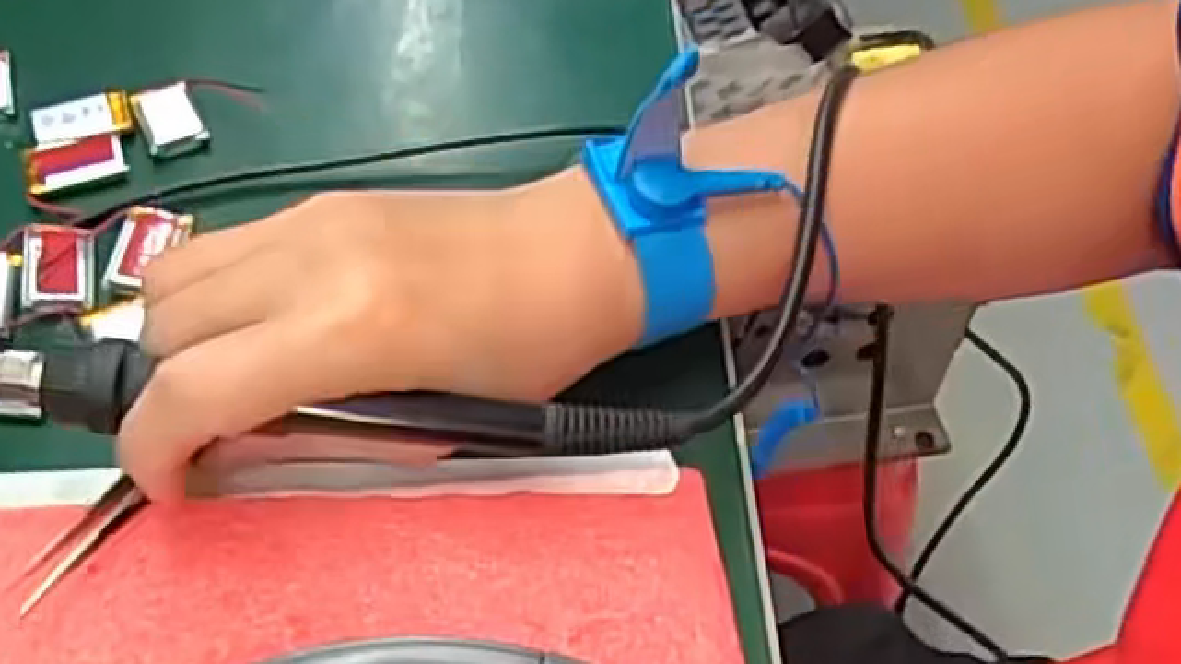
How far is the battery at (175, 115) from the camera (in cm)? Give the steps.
Opposite edges: (155, 87), (183, 155)
Real span ≈ 2.4 cm
Apparent span = √((183 − 155)² + (155 − 87)²) = 74 px
Focal length ≈ 1210 px
Distance from the camera = focal length × real span / apparent span = 1210 × 2.4 / 74 = 39.2 cm
